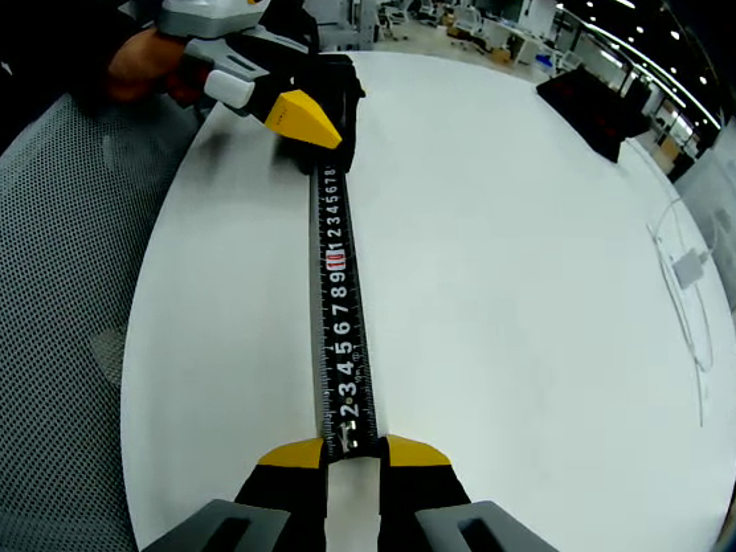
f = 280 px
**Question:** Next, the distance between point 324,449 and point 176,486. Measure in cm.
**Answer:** 10.1cm

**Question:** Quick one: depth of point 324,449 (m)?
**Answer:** 0.091m

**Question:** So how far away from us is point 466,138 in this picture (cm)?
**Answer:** 25.4cm

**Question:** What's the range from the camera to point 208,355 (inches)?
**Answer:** 5.3in

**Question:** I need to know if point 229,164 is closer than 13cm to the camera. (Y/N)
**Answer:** N

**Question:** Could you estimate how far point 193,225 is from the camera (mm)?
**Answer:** 178mm

